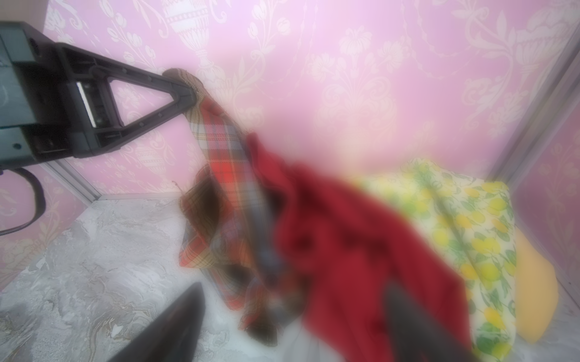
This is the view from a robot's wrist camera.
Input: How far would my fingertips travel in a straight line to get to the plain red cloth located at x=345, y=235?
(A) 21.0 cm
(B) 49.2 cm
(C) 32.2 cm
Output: (A) 21.0 cm
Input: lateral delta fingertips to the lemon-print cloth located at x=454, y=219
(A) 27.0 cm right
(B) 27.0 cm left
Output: (A) 27.0 cm right
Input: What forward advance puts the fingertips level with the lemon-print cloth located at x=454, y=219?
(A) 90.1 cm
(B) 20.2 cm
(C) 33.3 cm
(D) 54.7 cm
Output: (B) 20.2 cm
